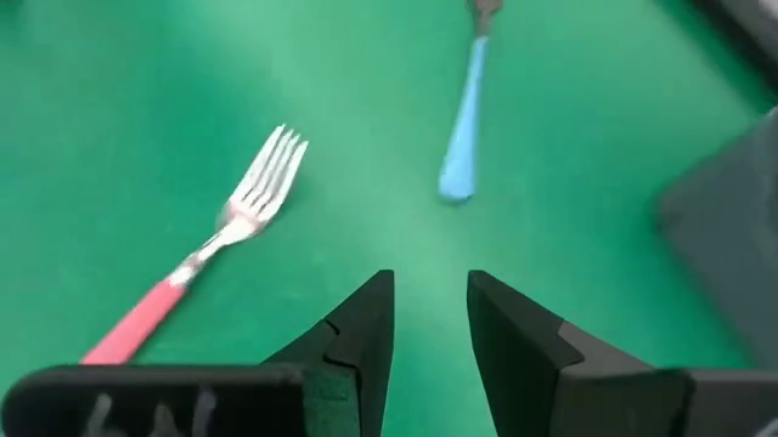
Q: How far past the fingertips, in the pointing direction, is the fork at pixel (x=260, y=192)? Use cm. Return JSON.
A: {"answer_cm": 12.3}
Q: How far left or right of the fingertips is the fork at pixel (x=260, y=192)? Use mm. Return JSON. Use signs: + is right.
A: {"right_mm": -89}
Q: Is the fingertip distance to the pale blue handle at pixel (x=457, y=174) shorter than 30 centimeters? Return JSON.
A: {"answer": true}
